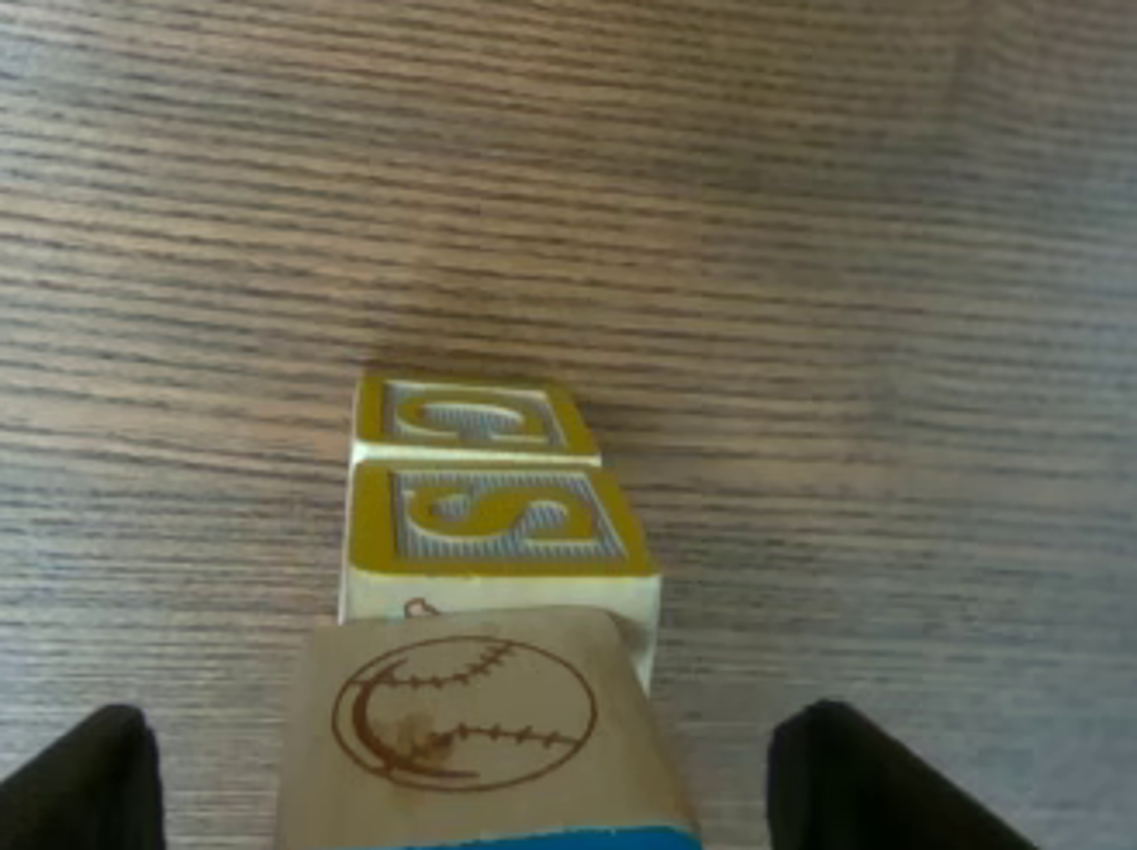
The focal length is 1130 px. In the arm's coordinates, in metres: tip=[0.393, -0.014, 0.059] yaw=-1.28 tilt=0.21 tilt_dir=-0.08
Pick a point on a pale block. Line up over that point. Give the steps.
Pale block: pixel (430, 416)
Spot straight below the gripper: (470, 762)
Offset right in the picture ≈ -0.001 m
Offset up in the picture ≈ 0.014 m
Picture right, in the arm's axes = (cos(yaw), sin(yaw)) = (cos(-1.28), sin(-1.28)) = (0.287, -0.958)
Picture up, in the arm's axes = (-sin(yaw), cos(yaw)) = (0.958, 0.287)
Move = offset right × picture right + offset up × picture up = -0.001 × (0.287, -0.958) + 0.014 × (0.958, 0.287) = (0.013, 0.005) m
Target = tip + move = (0.393, -0.014) + (0.013, 0.005) = (0.406, -0.009) m
Length of the move = √(0.013² + 0.005²) = 0.014 m
Lined up before the move (within 0.02 m)? 0.014 < 0.02, so yes
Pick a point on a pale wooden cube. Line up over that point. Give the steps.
Pale wooden cube: pixel (485, 841)
Spot straight below the gripper: (470, 762)
Offset right in the picture ≈ 0.000 m
Offset up in the picture ≈ 0.007 m, after correcting for the viewing angle (in raw pixels, the point is below the landing spot)
Picture right, in the arm's axes = (cos(yaw), sin(yaw)) = (cos(-1.28), sin(-1.28)) = (0.287, -0.958)
Picture up, in the arm's axes = (-sin(yaw), cos(yaw)) = (0.958, 0.287)
Move = offset right × picture right + offset up × picture up = 0.000 × (0.287, -0.958) + 0.007 × (0.958, 0.287) = (0.007, 0.002) m
Target = tip + move = (0.393, -0.014) + (0.007, 0.002) = (0.400, -0.012) m
Length of the move = √(0.007² + 0.002²) = 0.007 m
Lined up before the move (within 0.02 m)? 0.007 < 0.02, so yes
